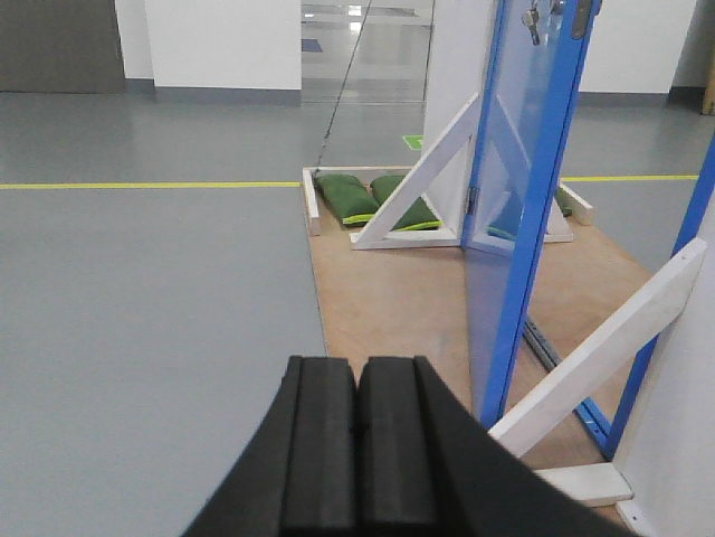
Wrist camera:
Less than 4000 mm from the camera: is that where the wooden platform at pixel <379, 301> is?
yes
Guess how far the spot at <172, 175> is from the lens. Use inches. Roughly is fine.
roughly 106 in
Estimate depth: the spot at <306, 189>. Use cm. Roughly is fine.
roughly 237 cm
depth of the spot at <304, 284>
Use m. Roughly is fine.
roughly 1.87 m
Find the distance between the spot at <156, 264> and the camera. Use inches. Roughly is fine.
roughly 77 in
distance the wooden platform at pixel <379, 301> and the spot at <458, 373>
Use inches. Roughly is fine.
roughly 15 in
